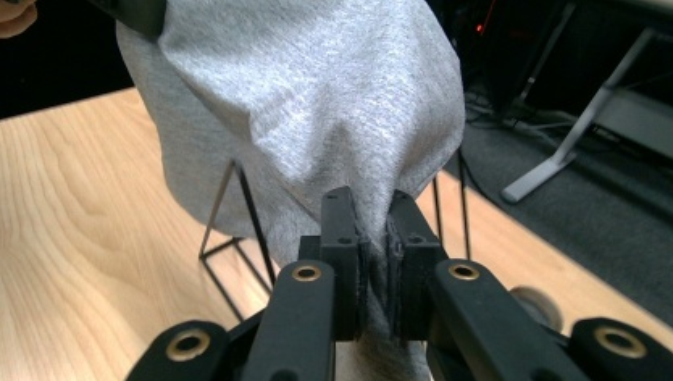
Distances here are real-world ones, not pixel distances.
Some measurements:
The estimated distance from pixel (65, 96) to pixel (229, 154) is 54.0 inches.
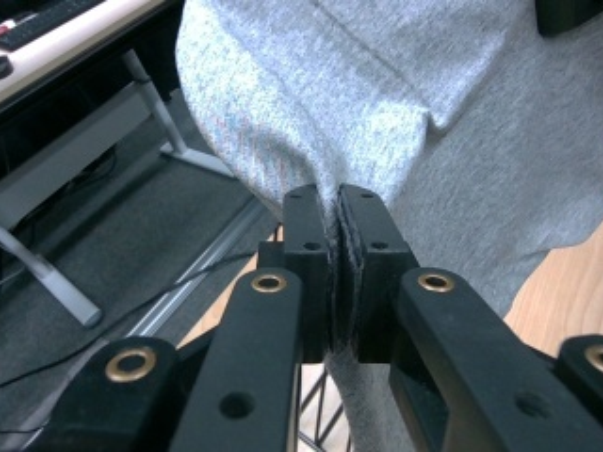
The estimated distance from pixel (577, 287) to pixel (585, 72) is 11.6 inches.
